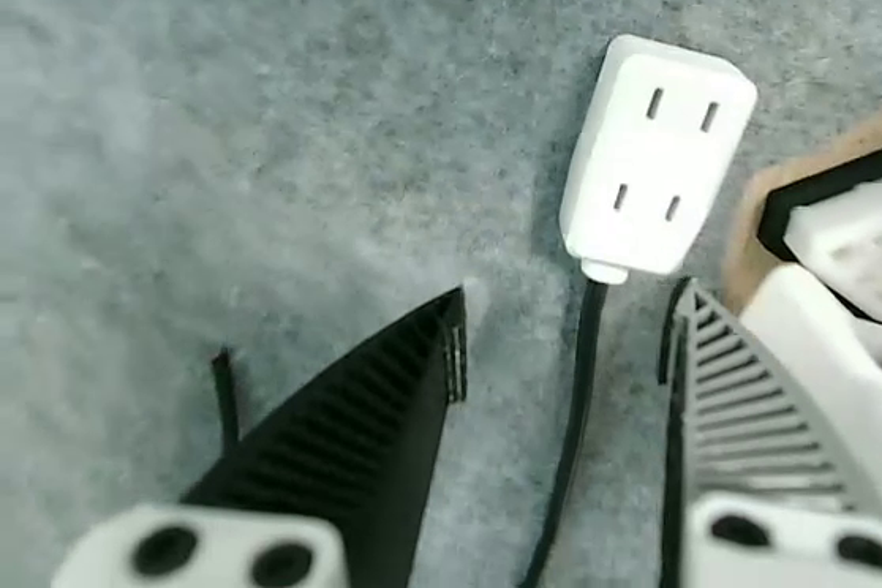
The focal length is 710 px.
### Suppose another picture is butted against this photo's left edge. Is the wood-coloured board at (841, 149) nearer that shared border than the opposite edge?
no

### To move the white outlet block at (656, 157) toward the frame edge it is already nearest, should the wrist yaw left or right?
left

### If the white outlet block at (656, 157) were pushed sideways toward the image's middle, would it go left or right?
left

